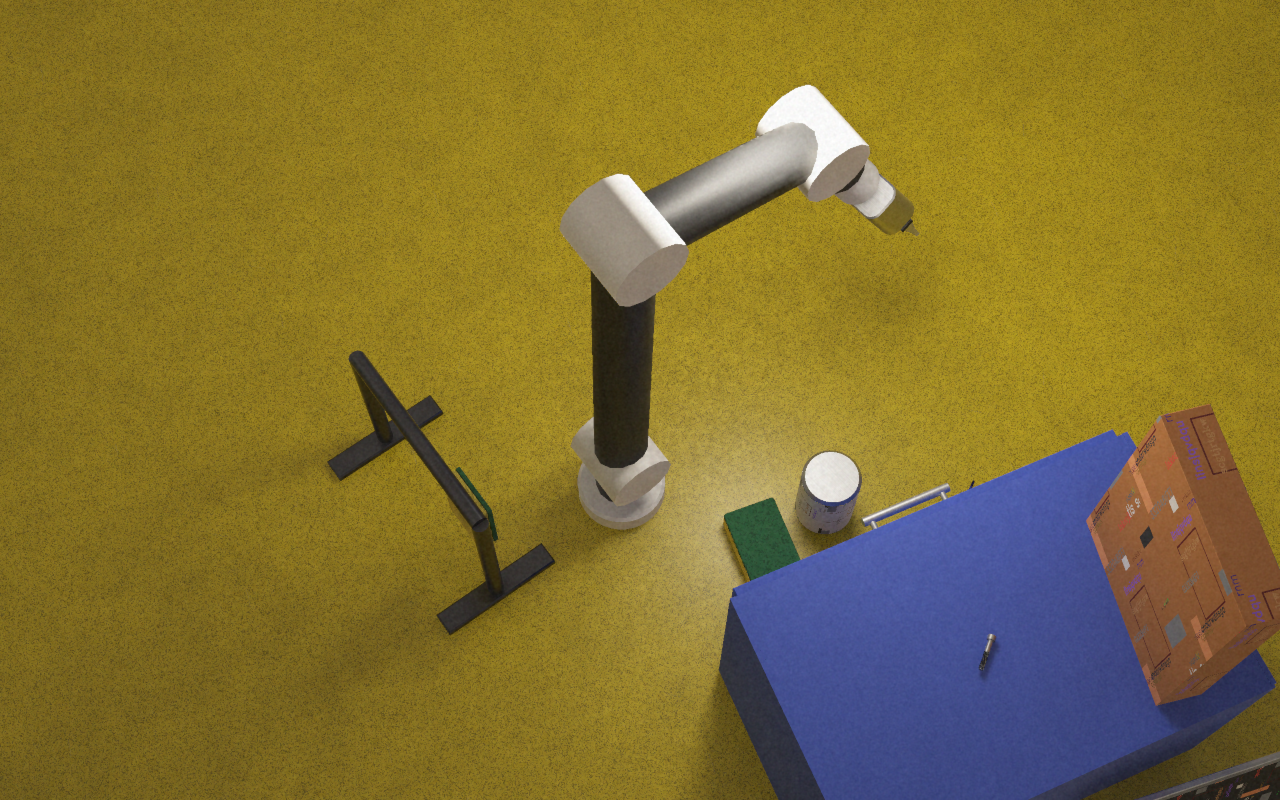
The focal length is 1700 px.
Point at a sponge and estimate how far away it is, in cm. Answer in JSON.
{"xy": [760, 538], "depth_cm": 213.7}
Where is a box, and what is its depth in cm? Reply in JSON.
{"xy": [1187, 556], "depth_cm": 160.9}
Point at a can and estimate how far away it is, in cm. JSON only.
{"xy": [827, 492], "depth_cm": 207.8}
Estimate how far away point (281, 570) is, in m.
2.153
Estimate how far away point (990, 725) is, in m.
1.774
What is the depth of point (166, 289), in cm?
231.6
